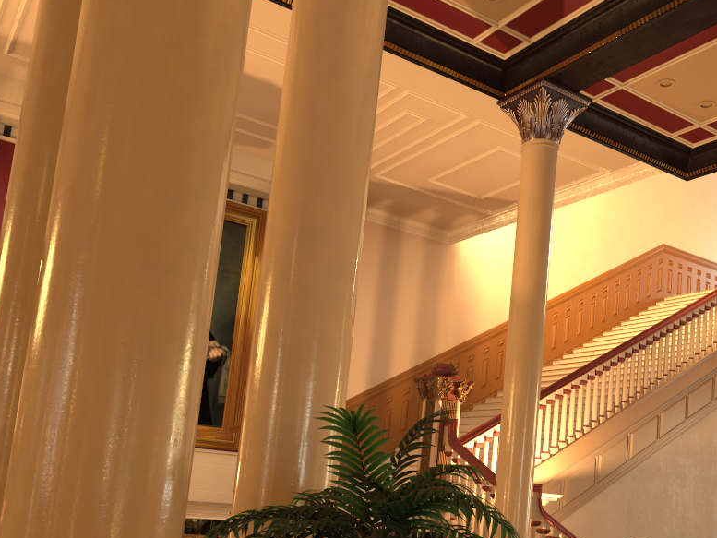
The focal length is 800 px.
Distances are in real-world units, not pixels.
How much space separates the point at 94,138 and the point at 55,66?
3.13 ft

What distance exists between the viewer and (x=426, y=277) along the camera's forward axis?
1347 centimetres

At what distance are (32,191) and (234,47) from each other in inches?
34.9

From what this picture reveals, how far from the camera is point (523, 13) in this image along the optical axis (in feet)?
24.7

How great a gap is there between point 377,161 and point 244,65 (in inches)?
106

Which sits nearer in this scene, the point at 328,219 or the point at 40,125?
the point at 40,125

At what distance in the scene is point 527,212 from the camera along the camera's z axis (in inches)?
310

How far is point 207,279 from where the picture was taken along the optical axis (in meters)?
1.67

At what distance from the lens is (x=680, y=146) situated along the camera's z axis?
379 inches

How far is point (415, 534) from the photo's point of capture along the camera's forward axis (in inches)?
75.1

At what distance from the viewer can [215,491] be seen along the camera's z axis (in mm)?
10640

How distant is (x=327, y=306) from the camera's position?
106 inches

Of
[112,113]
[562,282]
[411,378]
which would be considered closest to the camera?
[112,113]

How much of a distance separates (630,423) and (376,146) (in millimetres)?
4862

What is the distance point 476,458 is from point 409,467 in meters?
3.56

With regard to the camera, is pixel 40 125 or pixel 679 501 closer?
pixel 40 125

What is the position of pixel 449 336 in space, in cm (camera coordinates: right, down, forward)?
(157, 114, 1351)

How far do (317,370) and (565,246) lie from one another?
13.3 m

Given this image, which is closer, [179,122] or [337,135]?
[179,122]

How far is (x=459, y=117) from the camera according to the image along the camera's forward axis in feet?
32.1

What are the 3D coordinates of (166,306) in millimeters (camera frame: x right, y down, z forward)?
(-369, 74, 1564)

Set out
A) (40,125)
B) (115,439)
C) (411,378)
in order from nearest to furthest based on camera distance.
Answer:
(115,439)
(40,125)
(411,378)

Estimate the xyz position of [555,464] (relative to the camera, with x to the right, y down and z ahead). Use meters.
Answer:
(2.34, 2.28, 9.14)
